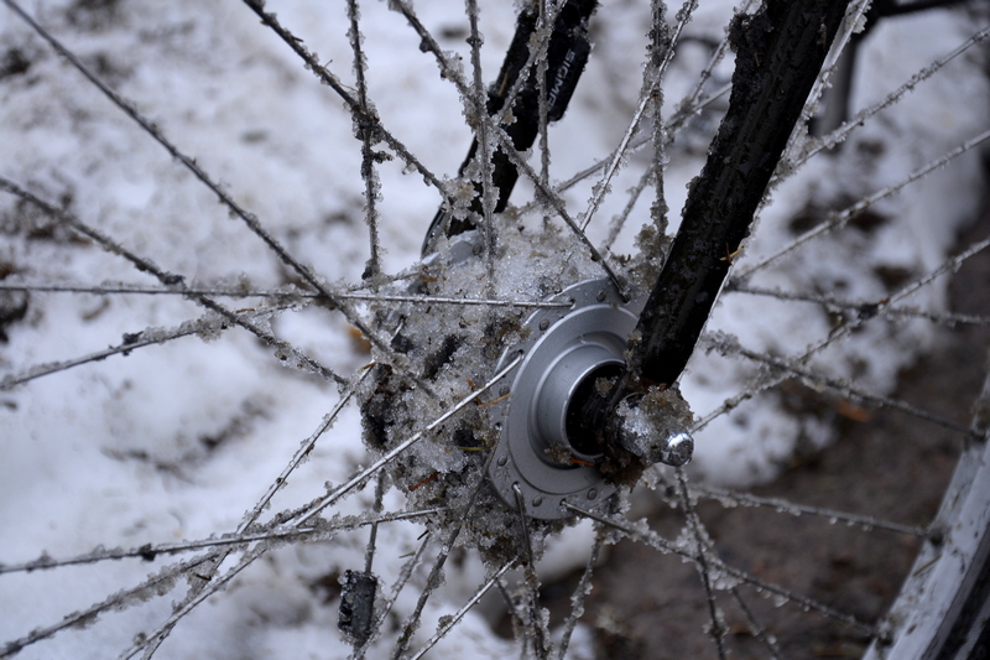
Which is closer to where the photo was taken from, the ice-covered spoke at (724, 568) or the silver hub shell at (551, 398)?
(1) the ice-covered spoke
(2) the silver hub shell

(2) the silver hub shell

